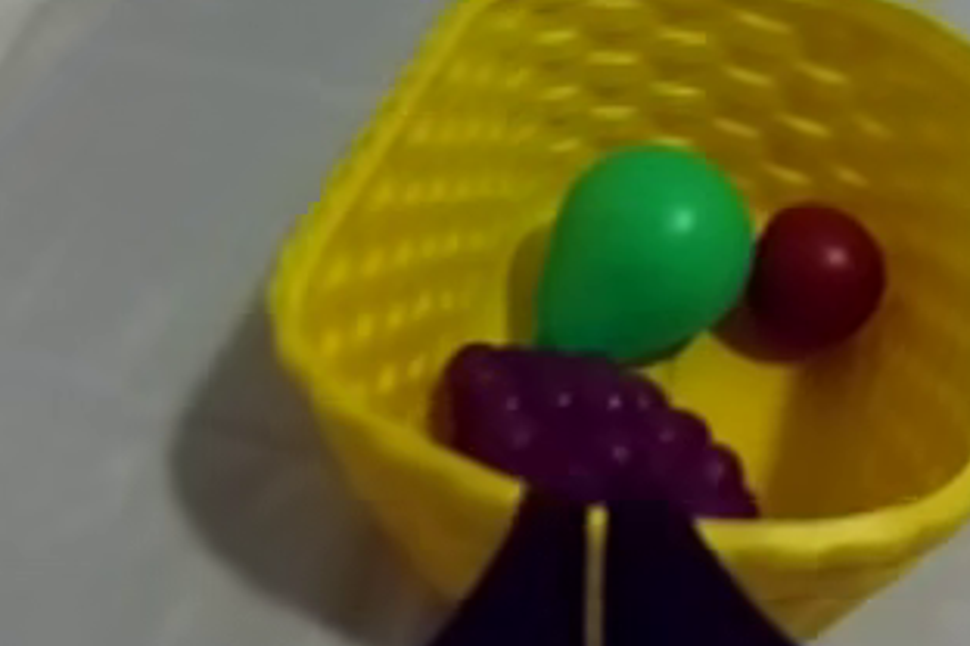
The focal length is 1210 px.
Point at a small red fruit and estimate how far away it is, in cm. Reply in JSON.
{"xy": [816, 274], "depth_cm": 40.7}
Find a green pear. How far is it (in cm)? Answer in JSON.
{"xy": [645, 250], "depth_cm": 39.8}
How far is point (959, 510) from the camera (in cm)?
26.1
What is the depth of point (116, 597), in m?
0.35
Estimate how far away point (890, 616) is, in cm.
35.3
